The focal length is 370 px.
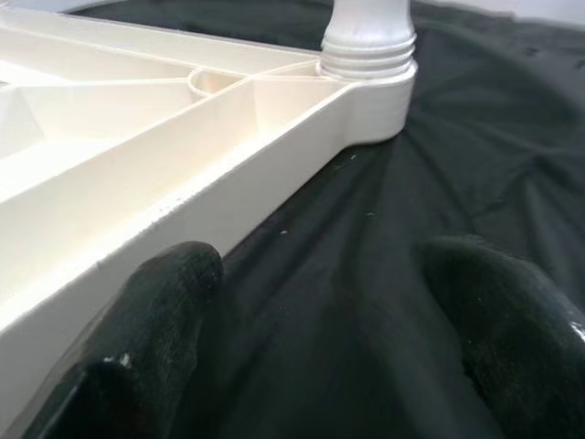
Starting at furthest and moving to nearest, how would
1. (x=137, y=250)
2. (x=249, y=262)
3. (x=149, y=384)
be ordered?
1. (x=249, y=262)
2. (x=137, y=250)
3. (x=149, y=384)

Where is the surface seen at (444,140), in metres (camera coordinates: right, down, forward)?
(0.081, -0.040, 0.195)

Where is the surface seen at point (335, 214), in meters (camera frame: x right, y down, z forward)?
(0.018, 0.000, 0.150)

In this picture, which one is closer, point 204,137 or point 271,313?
point 271,313

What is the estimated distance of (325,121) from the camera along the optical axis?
16.1 centimetres

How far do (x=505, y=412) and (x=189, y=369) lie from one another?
0.062 m

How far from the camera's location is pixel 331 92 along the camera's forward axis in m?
0.173

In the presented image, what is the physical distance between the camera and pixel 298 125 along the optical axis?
5.68 inches

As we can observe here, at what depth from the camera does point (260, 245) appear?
0.439ft

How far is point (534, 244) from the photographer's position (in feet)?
0.413

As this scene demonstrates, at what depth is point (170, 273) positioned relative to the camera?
75 mm

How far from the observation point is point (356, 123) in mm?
183

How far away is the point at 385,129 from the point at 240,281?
4.53 inches

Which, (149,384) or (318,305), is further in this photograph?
(318,305)

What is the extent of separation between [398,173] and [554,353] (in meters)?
0.120

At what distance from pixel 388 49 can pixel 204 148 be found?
97 millimetres

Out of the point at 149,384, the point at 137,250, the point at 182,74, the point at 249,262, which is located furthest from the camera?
the point at 182,74

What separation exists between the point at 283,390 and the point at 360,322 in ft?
0.095

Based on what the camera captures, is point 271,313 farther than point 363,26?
No

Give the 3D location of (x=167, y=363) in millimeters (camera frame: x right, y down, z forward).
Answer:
(-23, 27, 67)

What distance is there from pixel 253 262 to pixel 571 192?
13.3cm

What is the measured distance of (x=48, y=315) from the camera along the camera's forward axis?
2.82 inches

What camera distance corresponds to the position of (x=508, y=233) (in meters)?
0.130
